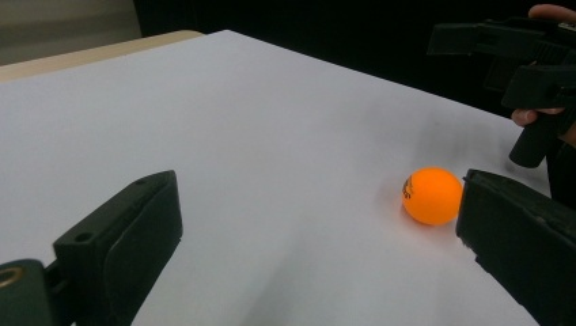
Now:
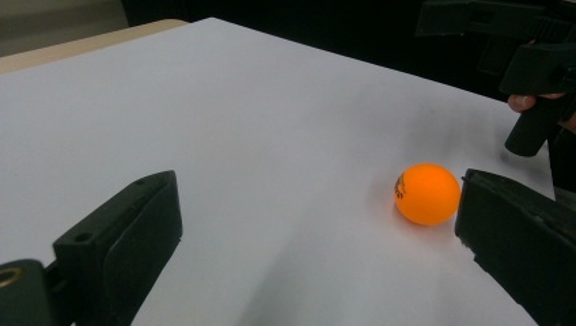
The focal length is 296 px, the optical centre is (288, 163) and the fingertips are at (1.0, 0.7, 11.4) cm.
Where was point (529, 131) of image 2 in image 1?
[531, 143]
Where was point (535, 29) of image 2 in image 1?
[537, 51]
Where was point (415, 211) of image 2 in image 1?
[421, 211]
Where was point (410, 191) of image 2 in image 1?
[417, 192]
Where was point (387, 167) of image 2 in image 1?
[395, 173]
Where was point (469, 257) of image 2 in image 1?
[470, 257]
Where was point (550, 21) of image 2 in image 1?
[550, 44]
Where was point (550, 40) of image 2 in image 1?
[550, 61]
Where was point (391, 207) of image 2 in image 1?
[399, 207]
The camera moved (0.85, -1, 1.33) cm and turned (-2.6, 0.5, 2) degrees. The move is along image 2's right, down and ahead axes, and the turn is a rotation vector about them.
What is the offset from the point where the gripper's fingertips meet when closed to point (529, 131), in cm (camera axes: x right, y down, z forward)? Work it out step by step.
In image 1: (531, 143)
Lens distortion: small
With the camera's turn undone = (531, 143) rotated by (2.6, -0.5, -2) degrees = (527, 121)
Shift in y = 121 - 131 = -10 px
Pixels from centre = 121 - 163 = -42 px
Depth = (focal length * move down - pixels from centre * move ahead) / shift = (296 * (-1) - (-42) * 1.33) / (-10) = (-296 - (-55.86)) / (-10) = -240.14 / (-10) = 24.0 cm
Right of the camera ≈ 19.8 cm
Down from the camera ≈ -2.6 cm
Offset = (right, down, depth) - fingertips = (19.8, -2.6, 24.0) - (1.0, 0.7, 11.4) = (18.8, -3.3, 12.6) cm
Between the fingers? no
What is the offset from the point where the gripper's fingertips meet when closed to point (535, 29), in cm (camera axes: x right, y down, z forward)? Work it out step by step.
In image 1: (537, 51)
Lens distortion: small
With the camera's turn undone = (537, 51) rotated by (2.6, -0.5, -2) degrees = (533, 27)
Shift in x = 533 - 535 = -2 px, too small to triangulate
Estimated depth ≈ 19.9 cm
Right of the camera ≈ 16.8 cm
Down from the camera ≈ -9.1 cm
Offset = (right, down, depth) - fingertips = (16.8, -9.1, 19.9) - (1.0, 0.7, 11.4) = (15.8, -9.8, 8.5) cm
Between the fingers? no
